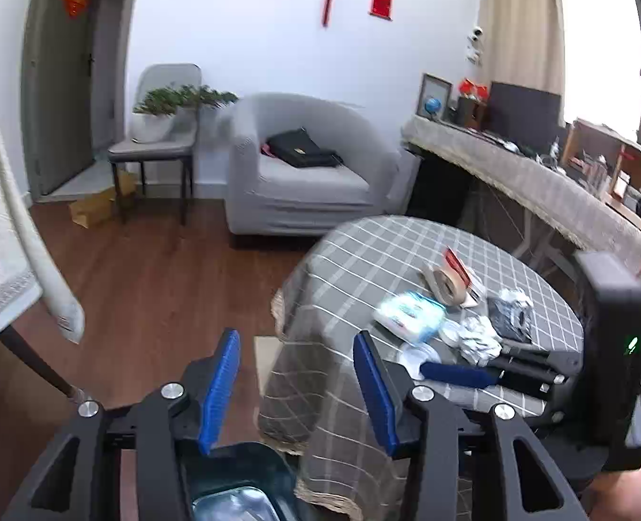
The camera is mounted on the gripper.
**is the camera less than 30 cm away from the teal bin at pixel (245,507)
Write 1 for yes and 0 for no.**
0

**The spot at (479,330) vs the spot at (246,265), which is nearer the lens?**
The spot at (479,330) is the nearer one.

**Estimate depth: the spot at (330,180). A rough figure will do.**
The depth is 118 cm.

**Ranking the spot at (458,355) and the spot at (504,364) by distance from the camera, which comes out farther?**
The spot at (458,355) is the farther one.

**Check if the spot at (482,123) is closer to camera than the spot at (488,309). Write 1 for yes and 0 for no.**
0

